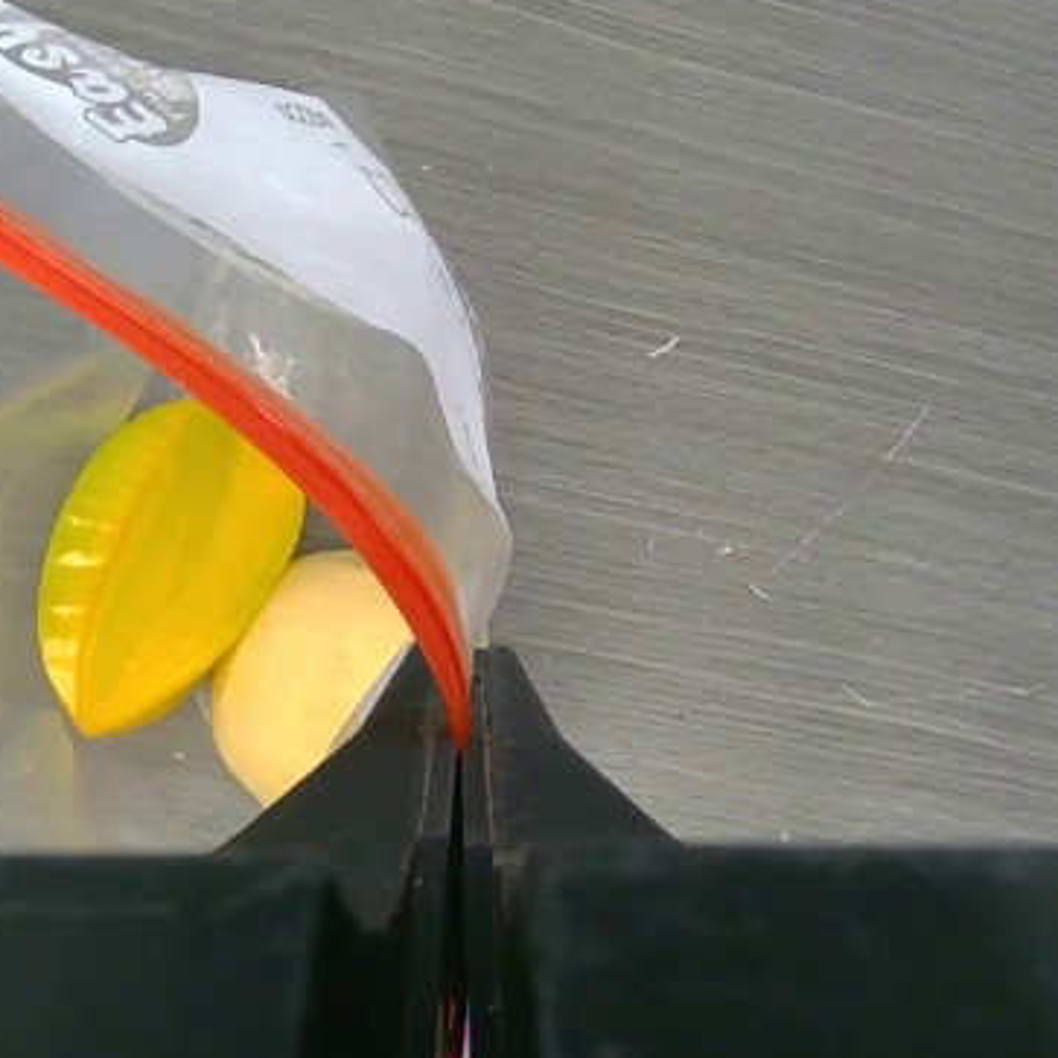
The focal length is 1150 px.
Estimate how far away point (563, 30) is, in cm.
40.5
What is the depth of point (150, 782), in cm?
34.9
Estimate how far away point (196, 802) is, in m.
0.350
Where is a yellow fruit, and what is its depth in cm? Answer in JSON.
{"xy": [179, 529], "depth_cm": 29.8}
